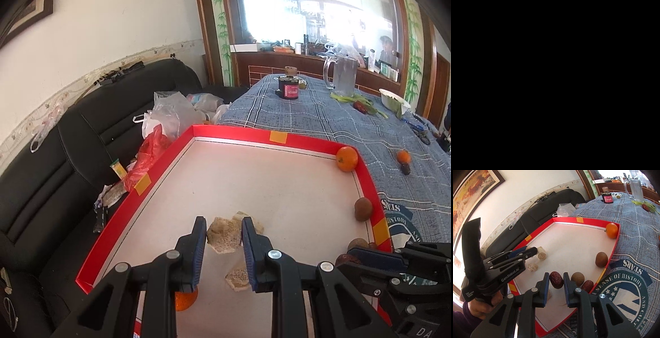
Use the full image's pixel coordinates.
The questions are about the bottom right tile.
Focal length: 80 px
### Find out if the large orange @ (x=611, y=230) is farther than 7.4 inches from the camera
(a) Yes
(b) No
b

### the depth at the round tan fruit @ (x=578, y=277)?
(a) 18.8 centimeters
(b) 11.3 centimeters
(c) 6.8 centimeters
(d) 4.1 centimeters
b

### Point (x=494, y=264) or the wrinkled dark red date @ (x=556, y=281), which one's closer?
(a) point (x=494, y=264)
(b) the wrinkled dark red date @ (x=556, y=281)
b

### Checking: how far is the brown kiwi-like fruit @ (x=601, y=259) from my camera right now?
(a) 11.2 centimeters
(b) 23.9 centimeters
a

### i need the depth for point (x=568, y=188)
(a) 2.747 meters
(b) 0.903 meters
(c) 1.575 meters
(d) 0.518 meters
b

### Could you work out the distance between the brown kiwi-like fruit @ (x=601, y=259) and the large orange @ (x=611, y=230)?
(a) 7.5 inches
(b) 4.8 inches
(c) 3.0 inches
c

